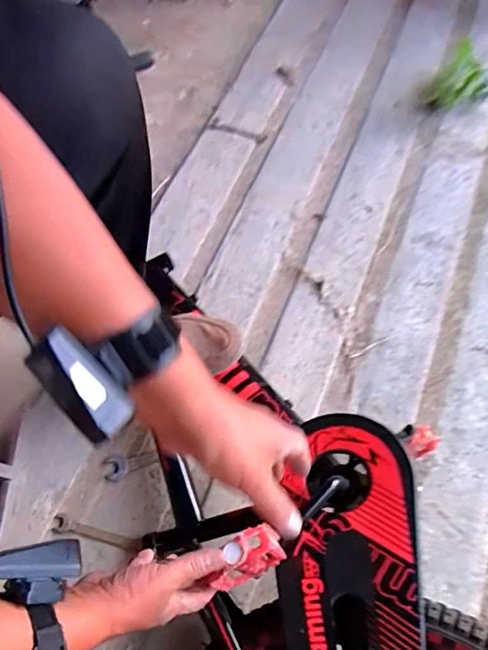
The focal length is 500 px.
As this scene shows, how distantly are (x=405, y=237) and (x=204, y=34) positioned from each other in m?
0.75

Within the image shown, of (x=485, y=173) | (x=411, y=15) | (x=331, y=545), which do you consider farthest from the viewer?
(x=411, y=15)

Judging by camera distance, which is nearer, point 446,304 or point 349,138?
point 446,304

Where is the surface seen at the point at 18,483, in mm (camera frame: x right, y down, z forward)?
(-323, 227, 657)

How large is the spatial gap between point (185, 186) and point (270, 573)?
759 millimetres

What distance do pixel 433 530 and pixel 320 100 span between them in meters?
0.94

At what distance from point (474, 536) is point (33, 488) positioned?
2.106 feet

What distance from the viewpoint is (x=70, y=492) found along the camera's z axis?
2.212ft

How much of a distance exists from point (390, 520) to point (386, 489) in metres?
0.03

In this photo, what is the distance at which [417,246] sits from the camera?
101.2 cm

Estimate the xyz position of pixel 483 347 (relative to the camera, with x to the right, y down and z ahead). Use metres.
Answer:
(0.404, 0.048, 0.902)

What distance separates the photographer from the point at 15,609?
325 mm

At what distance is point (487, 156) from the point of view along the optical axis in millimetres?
1144

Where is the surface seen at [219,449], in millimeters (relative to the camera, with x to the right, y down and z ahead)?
(-17, 87, 335)

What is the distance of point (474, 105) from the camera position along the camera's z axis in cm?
119.8

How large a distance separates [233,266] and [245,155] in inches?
11.10

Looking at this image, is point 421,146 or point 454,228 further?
point 421,146

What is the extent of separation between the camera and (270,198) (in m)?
1.05

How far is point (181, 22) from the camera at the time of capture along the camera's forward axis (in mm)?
1361

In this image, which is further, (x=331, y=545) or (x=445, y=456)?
(x=445, y=456)

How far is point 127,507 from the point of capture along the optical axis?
681mm

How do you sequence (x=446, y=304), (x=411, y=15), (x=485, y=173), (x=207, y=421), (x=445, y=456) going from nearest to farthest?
(x=207, y=421), (x=445, y=456), (x=446, y=304), (x=485, y=173), (x=411, y=15)

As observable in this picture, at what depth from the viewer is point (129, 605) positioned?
37.0 centimetres
